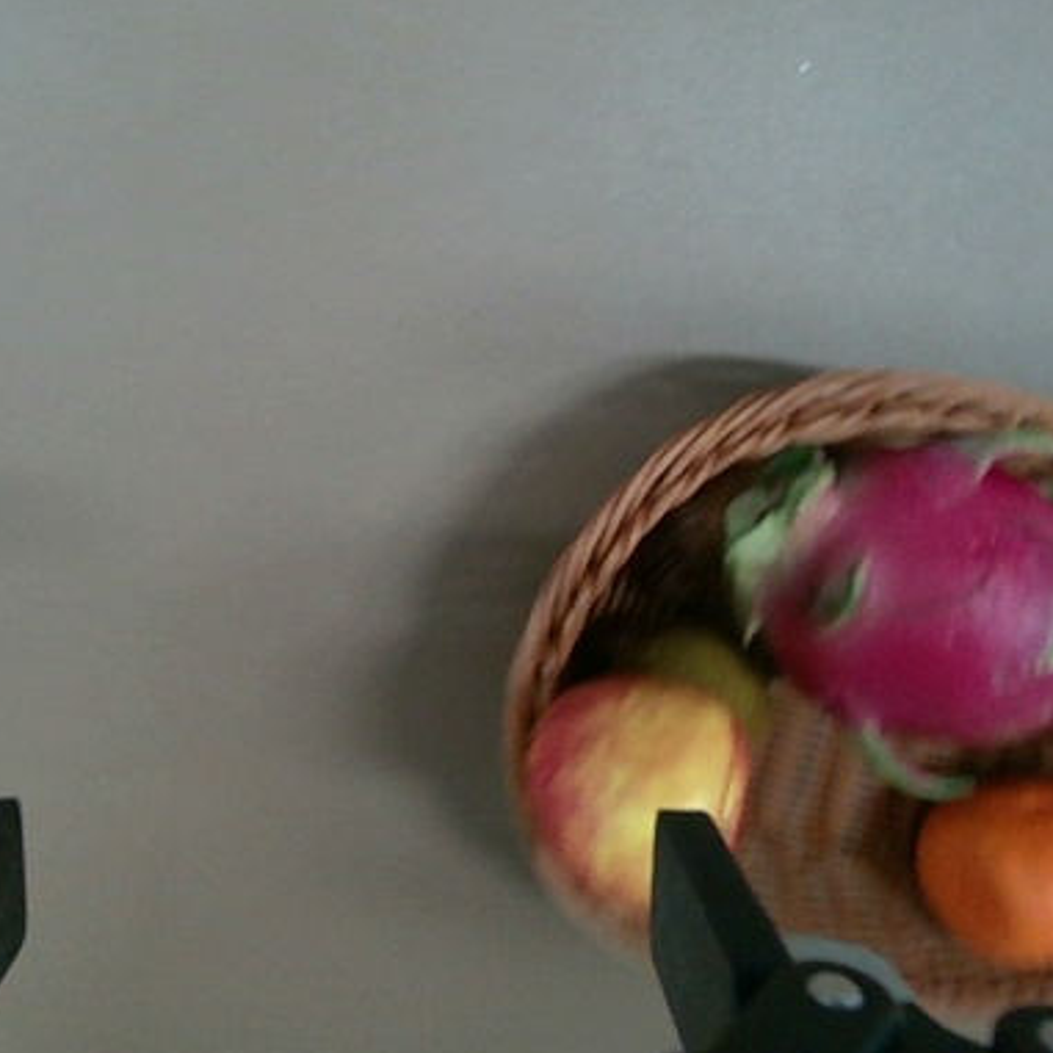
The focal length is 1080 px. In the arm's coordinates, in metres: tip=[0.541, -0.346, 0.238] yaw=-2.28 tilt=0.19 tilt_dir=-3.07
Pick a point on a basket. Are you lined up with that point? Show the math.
Basket: pixel (603, 554)
Spot straight below the gripper: (288, 487)
Offset right in the image ≈ 0.100 m
Offset up in the image ≈ -0.012 m
Image right, in the arm's axes = (cos(yaw), sin(yaw)) = (cos(-2.28), sin(-2.28)) = (-0.651, -0.759)
Image up, in the arm's axes = (-sin(yaw), cos(yaw)) = (0.759, -0.651)
Move = offset right · image right + offset up · image up = 0.100 · (-0.651, -0.759) + (-0.012) · (0.759, -0.651) = (-0.074, -0.068) m
New position = tip + move = (0.541, -0.346) + (-0.074, -0.068) = (0.467, -0.414) m
Distance to move = √((-0.074)² + (-0.068)²) = 0.100 m
Lined up (within 0.02 m)? 0.100 ≥ 0.02, so no
